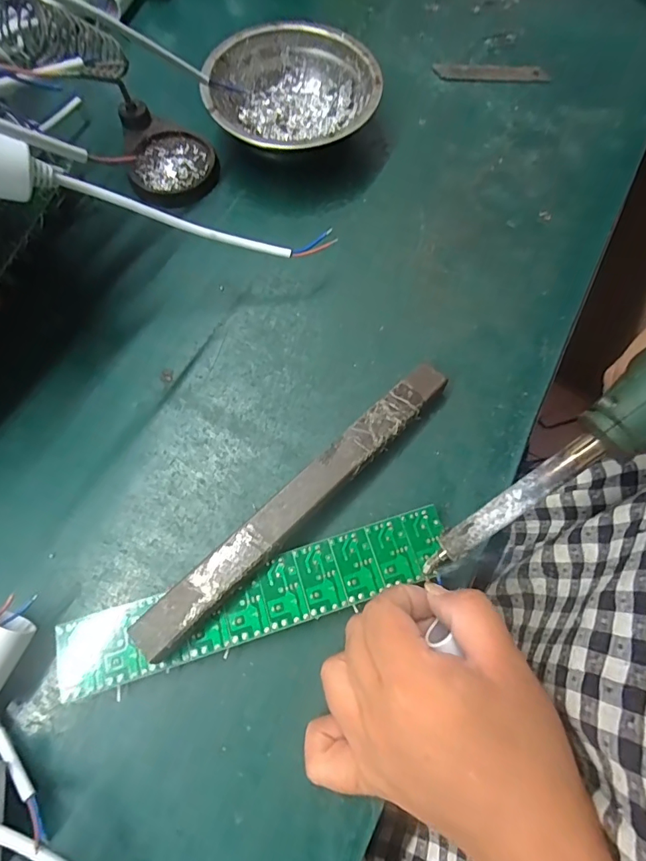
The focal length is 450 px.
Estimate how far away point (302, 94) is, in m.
0.319
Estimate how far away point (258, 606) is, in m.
0.230
